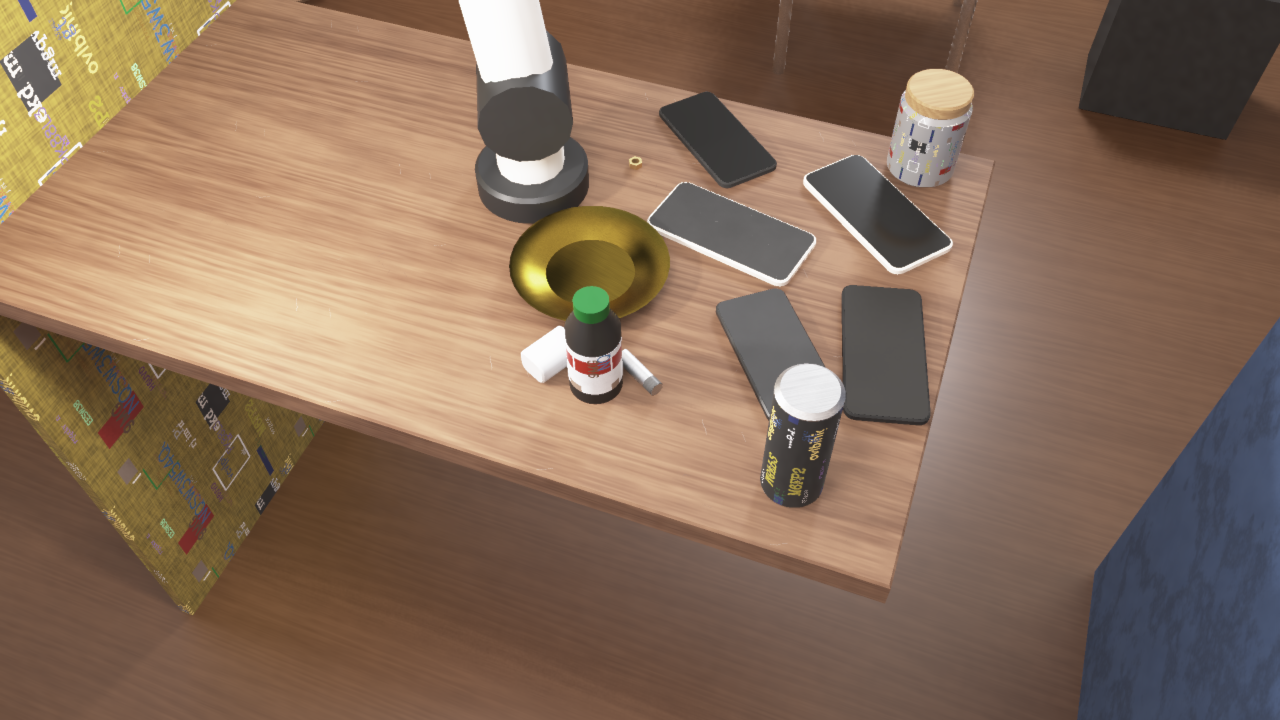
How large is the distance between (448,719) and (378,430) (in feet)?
2.420

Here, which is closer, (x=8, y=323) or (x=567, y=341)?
(x=567, y=341)

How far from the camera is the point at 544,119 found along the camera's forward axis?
98.7 centimetres

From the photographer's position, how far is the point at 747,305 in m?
1.001

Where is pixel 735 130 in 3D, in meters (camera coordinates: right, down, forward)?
(0.105, -0.252, 1.158)

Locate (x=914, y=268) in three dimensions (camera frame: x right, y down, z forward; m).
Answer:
(0.271, -0.090, 1.040)

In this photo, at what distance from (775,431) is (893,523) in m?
0.144

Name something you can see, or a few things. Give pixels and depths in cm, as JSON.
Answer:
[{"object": "plate", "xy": [589, 259], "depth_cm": 104.4}, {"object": "bottle", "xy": [593, 347], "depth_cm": 87.8}]

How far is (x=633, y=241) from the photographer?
41.39 inches

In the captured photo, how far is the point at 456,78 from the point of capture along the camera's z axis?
4.036 feet

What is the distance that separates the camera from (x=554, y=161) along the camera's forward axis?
1060mm

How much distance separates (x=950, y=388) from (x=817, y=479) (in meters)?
1.118

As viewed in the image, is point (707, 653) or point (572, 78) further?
point (707, 653)

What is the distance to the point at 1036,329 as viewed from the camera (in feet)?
6.442

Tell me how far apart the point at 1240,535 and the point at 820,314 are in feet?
1.702

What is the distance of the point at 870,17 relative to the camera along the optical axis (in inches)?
101.43

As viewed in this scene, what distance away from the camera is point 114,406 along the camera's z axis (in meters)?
1.324
